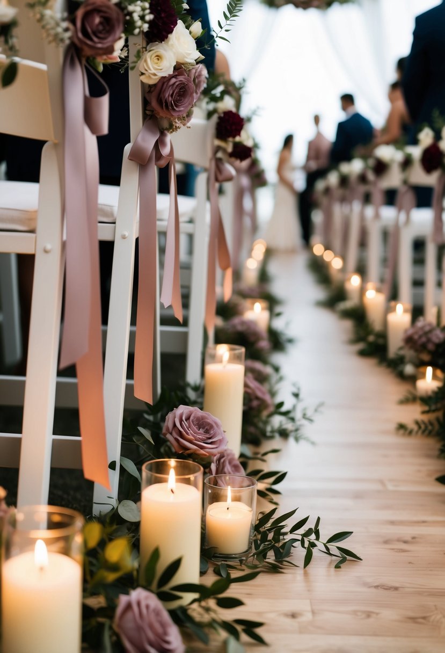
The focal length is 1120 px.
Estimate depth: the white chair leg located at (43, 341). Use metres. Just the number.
1.66

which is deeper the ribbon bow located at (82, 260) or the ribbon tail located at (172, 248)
ribbon tail

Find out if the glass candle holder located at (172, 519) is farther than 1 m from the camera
yes

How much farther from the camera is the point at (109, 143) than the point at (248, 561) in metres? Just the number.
0.75

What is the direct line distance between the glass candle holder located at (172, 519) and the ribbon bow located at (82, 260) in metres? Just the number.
0.39

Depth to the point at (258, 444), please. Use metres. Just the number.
2.36

